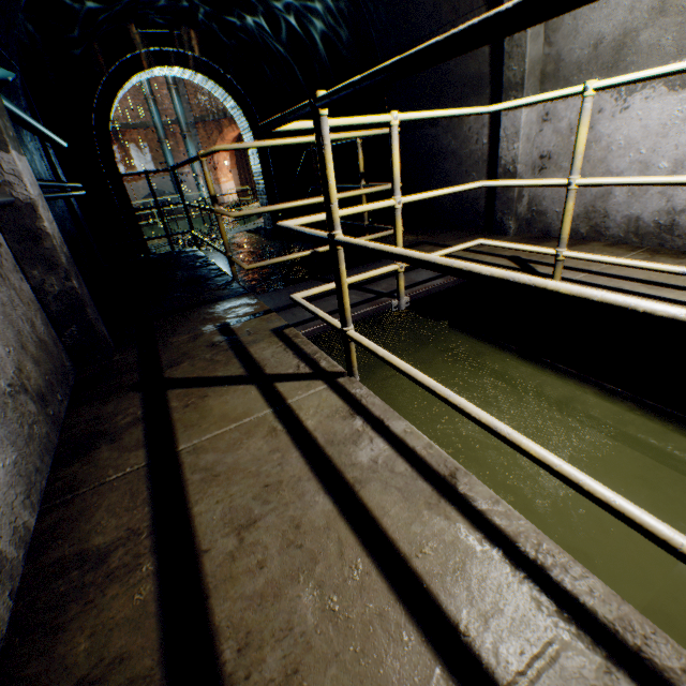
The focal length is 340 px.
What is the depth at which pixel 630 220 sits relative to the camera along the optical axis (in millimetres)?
3170

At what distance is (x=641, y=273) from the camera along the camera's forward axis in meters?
2.60

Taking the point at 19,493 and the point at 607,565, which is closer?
the point at 19,493

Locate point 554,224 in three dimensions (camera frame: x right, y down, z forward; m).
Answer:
(2.32, -1.30, 3.76)

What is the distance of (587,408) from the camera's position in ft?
8.60

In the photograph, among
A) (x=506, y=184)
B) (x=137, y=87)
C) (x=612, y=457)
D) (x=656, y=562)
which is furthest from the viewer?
(x=137, y=87)

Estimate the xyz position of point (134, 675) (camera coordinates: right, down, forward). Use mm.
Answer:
(-499, 797, 821)

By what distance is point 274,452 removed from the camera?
4.63 ft

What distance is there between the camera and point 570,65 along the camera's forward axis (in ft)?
10.3

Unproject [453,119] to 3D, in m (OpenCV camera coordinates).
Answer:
(1.42, -2.86, 4.38)

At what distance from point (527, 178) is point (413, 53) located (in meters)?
3.70

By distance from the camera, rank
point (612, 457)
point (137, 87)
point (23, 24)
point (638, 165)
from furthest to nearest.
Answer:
point (137, 87) → point (23, 24) → point (638, 165) → point (612, 457)

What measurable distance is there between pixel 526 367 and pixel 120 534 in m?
3.18

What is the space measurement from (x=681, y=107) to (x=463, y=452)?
124 inches

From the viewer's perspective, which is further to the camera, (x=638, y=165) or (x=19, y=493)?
(x=638, y=165)

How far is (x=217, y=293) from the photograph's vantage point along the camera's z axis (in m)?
3.46

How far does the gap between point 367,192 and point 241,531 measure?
3233 millimetres

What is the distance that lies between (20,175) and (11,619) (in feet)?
6.73

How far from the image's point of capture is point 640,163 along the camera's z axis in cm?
298

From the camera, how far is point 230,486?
4.23 ft

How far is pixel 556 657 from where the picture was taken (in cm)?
76

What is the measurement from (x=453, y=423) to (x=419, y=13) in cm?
480

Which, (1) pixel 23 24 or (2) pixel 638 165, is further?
(1) pixel 23 24
